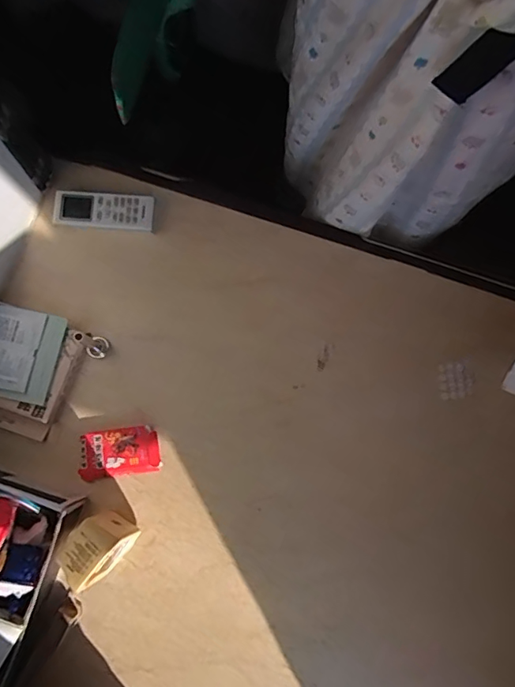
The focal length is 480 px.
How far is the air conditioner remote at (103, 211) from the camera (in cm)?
62.0
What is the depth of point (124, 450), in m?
0.568
